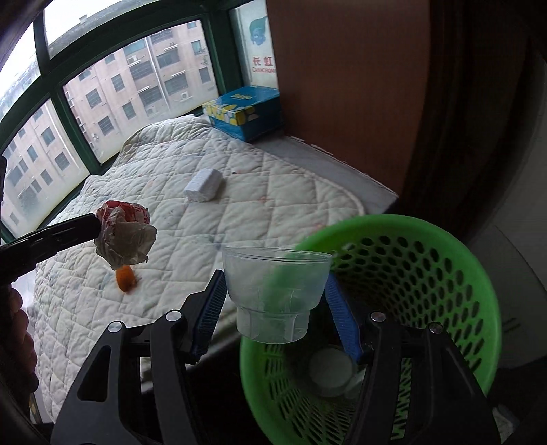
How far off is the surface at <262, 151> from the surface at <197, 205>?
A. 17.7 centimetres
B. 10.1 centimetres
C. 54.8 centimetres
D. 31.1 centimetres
A
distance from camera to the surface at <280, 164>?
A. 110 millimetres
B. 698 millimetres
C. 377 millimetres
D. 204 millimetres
C
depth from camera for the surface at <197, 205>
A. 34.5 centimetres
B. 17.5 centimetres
A
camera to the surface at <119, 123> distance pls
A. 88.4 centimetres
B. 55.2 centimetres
B
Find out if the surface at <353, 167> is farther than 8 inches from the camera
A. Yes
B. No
A
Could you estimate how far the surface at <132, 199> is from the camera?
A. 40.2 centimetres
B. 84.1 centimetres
A
